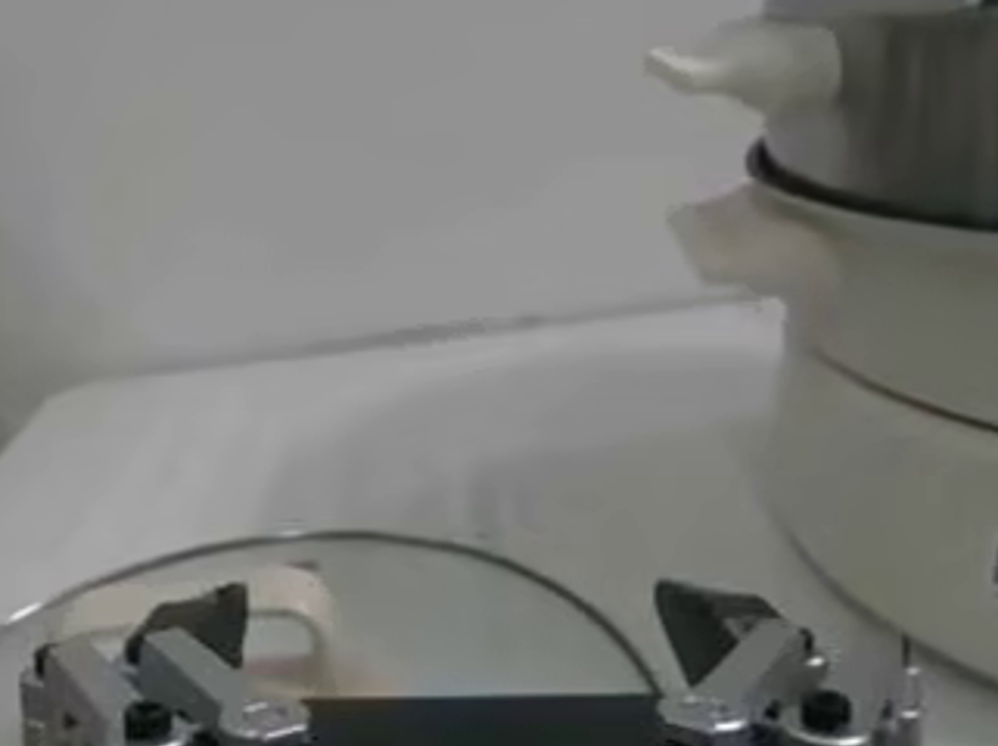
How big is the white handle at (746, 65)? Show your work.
Real size ≈ 6.0 cm
Edge pixels: (648, 56), (837, 75)
Size in the image = sqrt((837 - 648)^2 + (75 - 56)^2) = 190 px
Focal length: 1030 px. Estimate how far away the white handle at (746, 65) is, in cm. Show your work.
Distance from the camera = focal length * real size / size in the image = 1030 * 6.0 / 190 = 32.5 cm
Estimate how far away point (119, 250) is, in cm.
66.8
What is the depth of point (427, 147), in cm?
64.3
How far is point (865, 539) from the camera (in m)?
0.330
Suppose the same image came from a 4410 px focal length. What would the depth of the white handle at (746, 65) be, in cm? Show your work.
Distance from the camera = focal length * real size / size in the image = 4410 * 6.0 / 190 = 139.3 cm
